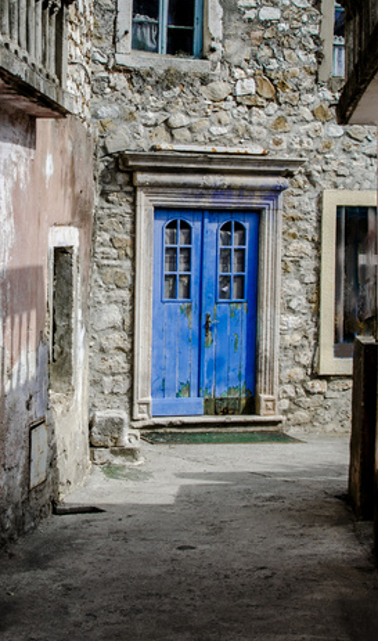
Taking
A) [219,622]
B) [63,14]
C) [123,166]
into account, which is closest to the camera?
[219,622]

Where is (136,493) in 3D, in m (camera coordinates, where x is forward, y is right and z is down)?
(9.56, -0.46, 1.48)

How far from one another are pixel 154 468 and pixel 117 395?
1.55m

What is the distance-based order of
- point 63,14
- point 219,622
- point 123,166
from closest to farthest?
point 219,622 < point 63,14 < point 123,166

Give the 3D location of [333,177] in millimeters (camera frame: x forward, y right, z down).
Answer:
(12479, 1663, -1651)

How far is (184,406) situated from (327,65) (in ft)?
13.8

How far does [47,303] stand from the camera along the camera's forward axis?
8.59 m

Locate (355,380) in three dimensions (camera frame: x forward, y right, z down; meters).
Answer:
(8.78, 1.30, 0.45)

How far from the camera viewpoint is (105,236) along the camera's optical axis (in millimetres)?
11756

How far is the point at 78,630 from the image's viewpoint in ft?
19.3

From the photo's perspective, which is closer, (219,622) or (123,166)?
(219,622)

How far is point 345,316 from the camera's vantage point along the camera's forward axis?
1277cm

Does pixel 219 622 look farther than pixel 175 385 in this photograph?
No

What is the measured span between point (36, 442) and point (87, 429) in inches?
105

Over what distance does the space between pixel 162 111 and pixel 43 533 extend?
550cm

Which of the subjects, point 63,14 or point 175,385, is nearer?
point 63,14

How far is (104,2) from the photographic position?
11.4 metres

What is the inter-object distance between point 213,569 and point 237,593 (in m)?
0.51

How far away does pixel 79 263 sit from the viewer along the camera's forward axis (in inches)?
410

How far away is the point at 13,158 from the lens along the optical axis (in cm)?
731

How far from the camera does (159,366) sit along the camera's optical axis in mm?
12188

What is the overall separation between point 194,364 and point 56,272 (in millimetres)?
2830

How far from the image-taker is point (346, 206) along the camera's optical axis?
12602 mm
